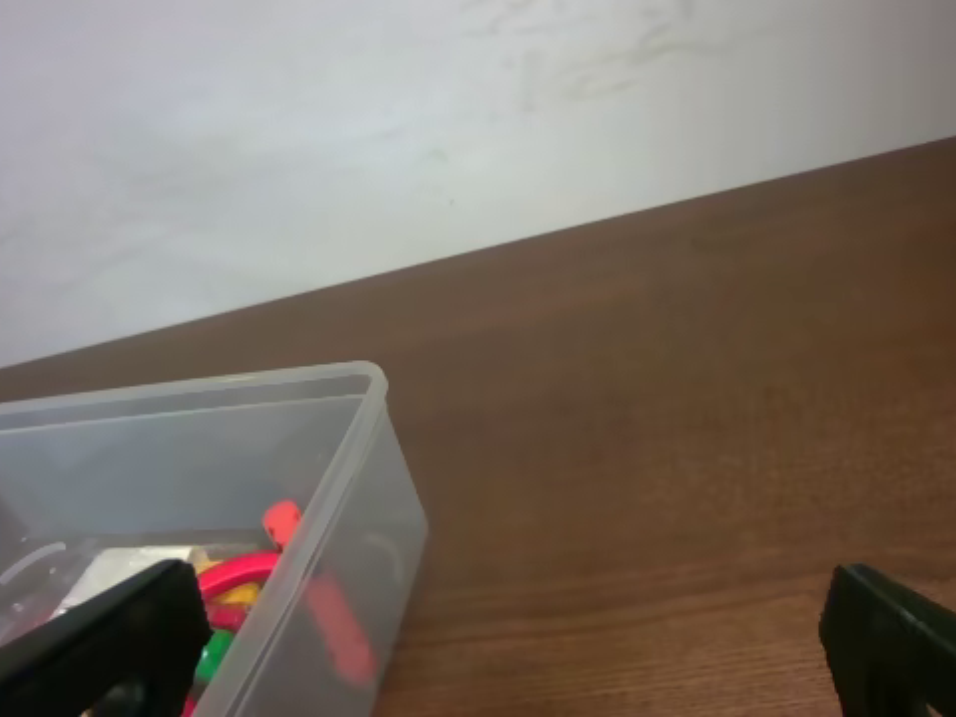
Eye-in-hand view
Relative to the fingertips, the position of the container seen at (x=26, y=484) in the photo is higher.
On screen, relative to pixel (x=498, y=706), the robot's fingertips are higher.
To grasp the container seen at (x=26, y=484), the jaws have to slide left.
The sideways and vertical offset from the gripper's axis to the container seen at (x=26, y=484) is 29.3cm to the left and 16.1cm down.
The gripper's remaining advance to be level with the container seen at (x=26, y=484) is 24.7cm.
